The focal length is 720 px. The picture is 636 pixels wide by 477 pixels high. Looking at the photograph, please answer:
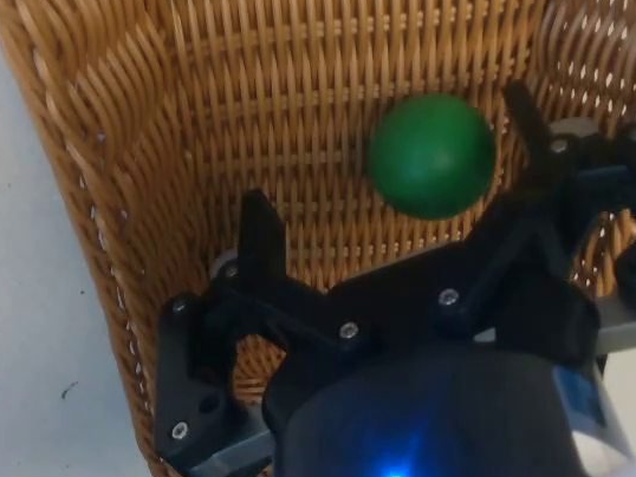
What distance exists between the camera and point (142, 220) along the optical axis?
0.242 metres

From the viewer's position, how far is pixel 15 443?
385mm

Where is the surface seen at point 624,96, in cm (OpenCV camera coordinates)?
(9.5, -4.4, 22.9)

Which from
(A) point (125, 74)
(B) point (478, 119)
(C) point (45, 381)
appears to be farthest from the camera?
(C) point (45, 381)

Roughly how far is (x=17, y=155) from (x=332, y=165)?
0.119 m

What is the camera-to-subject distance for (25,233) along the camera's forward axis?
29.4 centimetres

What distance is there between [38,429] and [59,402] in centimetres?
2.7

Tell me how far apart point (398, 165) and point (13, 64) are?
0.121m

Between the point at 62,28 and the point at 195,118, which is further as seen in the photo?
the point at 195,118

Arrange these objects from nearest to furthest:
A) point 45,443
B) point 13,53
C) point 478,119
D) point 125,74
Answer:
point 13,53
point 125,74
point 478,119
point 45,443

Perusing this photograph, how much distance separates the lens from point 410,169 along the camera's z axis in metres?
0.239

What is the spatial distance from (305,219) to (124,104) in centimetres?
9.6

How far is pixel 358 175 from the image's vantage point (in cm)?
28.0

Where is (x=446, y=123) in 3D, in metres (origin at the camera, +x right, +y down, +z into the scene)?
(0.042, -0.038, 0.237)

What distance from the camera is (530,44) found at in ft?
0.851

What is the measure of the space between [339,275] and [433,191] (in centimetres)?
8.7

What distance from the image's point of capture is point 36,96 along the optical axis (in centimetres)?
19.3

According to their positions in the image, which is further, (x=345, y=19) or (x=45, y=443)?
(x=45, y=443)

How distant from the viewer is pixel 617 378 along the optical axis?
40.6cm

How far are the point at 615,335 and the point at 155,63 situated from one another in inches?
6.25

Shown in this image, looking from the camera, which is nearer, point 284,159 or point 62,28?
point 62,28

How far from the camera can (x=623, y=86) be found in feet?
0.750

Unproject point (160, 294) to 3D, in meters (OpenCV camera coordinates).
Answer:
(-0.058, 0.021, 0.262)
